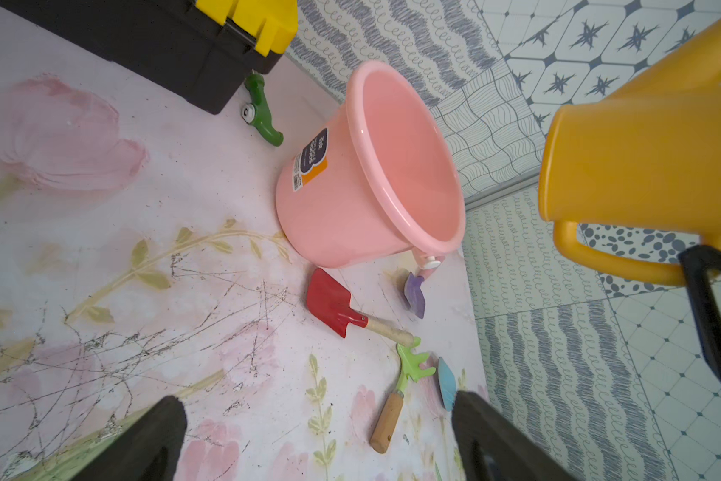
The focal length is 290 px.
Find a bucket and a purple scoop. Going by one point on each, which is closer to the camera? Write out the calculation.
Bucket: at (368, 190), depth ≈ 26.3 cm
Purple scoop: at (413, 294), depth ≈ 56.2 cm
Comparison: 26.3 < 56.2
Closer: bucket
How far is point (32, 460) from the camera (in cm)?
19.2
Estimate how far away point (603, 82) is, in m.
0.579
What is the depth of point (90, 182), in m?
0.260
